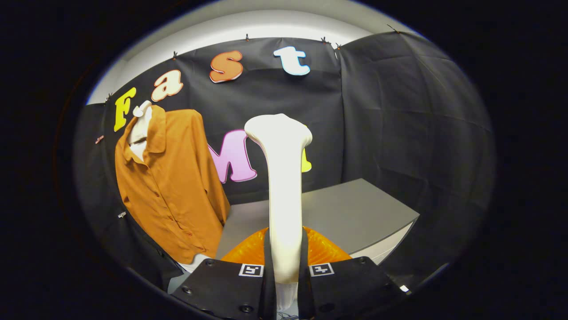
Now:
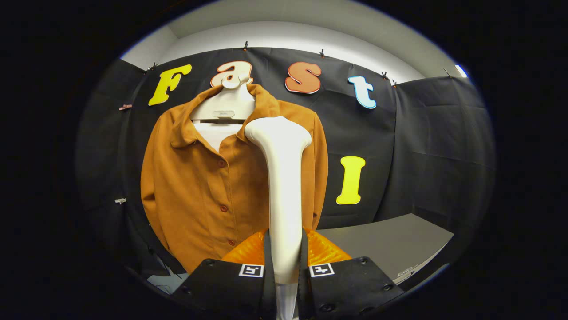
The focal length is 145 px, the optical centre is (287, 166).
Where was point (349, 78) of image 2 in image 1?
[275, 52]
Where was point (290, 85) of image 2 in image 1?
[214, 77]
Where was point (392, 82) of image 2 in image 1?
[335, 45]
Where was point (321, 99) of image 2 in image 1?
[247, 80]
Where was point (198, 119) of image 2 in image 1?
[132, 142]
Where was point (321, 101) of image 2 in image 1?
[247, 81]
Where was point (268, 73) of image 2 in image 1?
[195, 73]
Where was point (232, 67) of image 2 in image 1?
[165, 79]
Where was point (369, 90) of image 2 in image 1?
[300, 57]
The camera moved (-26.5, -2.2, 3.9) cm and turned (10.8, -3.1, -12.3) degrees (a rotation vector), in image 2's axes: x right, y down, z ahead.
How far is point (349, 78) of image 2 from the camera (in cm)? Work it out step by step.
Same point in image 1: (275, 52)
Lens distortion: too large to triangulate
Depth by eye ≈ 67.4 cm
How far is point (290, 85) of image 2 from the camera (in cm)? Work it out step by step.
Same point in image 1: (214, 77)
Lens distortion: too large to triangulate
Depth by eye ≈ 65.1 cm
